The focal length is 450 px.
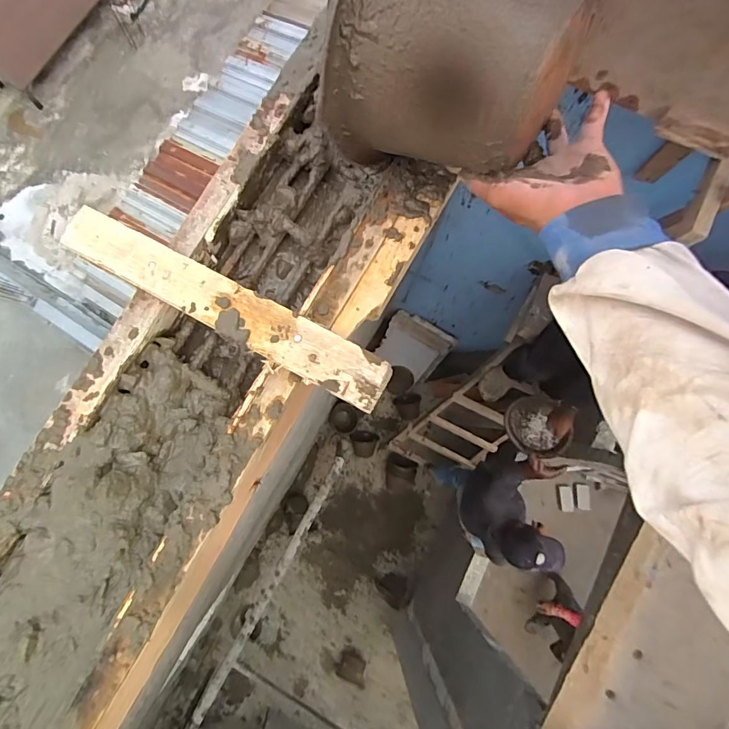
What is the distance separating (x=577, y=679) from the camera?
475 millimetres

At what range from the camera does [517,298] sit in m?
2.539

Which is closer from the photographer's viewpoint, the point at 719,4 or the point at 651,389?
the point at 651,389

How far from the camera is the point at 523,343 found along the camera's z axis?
206.7 cm

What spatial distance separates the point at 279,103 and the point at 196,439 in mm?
431

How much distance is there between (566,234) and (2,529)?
62.4cm

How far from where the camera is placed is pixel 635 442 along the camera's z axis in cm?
30.3

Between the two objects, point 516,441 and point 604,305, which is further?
point 516,441

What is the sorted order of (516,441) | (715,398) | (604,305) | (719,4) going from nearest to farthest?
(715,398) → (604,305) → (719,4) → (516,441)

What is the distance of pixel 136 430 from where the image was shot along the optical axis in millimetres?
494

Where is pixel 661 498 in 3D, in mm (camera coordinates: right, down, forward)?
(174, 78, 287)

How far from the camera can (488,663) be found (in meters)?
2.134

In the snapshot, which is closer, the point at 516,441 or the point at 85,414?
the point at 85,414

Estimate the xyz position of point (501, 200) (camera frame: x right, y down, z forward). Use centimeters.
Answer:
(11.9, -14.6, 40.0)

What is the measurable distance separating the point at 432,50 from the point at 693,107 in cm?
90.4

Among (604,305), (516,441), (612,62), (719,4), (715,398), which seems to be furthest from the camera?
(516,441)

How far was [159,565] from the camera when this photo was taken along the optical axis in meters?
0.448

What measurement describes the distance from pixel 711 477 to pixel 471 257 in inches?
86.60

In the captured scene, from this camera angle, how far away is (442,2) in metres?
0.321

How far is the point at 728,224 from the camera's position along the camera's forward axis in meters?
1.409

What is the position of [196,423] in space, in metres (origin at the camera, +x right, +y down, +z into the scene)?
(-0.202, 0.069, 0.525)

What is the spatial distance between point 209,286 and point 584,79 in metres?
1.003

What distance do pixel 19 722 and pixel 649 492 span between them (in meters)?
0.594
